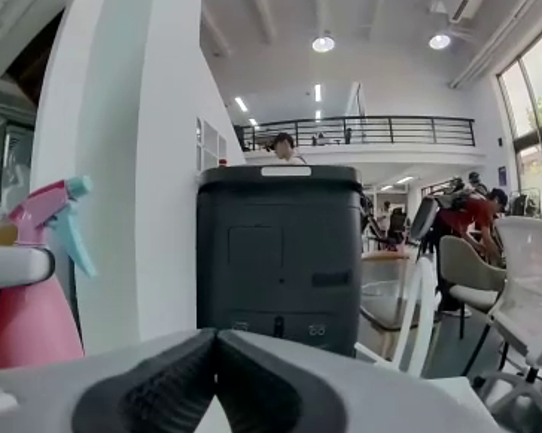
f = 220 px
camera to the point at x=216, y=61 longer than camera to the point at x=303, y=179?
Yep.
is the point at x=334, y=27 further away than 2 m from cam
Yep.
Which one is closer up, the point at x=164, y=21 or the point at x=355, y=171?
The point at x=164, y=21.
What distance is the point at x=326, y=134 from the camera at? A rough figure will do.
5.7 m.
